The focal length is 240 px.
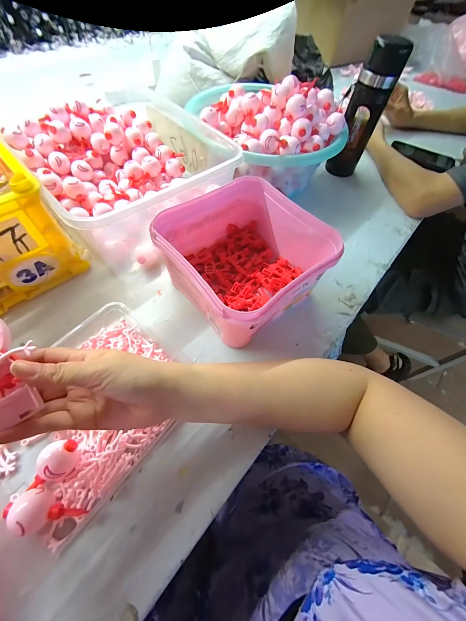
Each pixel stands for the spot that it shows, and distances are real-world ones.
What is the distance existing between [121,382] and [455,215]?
1.152 m

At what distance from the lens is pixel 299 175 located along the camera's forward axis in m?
0.492

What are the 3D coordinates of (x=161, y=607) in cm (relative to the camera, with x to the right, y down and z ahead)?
(-11.7, 48.2, 39.7)

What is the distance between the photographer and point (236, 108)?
1.544 feet

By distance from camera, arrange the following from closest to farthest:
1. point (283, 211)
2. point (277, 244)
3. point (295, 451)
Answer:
point (283, 211) → point (277, 244) → point (295, 451)

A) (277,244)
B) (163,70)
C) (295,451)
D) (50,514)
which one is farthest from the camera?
(163,70)

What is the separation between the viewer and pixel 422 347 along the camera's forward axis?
3.915ft

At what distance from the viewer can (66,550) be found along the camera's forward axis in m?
0.230

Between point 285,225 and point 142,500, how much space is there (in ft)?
1.293

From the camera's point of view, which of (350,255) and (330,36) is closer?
(350,255)

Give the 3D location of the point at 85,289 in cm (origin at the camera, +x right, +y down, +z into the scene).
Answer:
(-23.2, -3.3, 38.5)

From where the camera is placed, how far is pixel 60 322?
35.6 centimetres

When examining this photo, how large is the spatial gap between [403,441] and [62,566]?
0.331m

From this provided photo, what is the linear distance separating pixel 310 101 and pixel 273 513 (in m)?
0.713

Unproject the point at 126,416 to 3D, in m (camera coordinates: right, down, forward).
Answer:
(-0.095, 0.094, 0.216)

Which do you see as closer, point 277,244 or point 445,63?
point 277,244

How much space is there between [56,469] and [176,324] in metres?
0.204

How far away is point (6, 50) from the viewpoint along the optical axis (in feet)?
2.818

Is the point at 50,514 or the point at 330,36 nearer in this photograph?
the point at 50,514

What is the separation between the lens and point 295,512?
384 mm

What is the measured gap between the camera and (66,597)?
21.5 cm

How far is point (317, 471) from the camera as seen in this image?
513mm

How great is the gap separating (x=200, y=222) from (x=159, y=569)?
402 mm
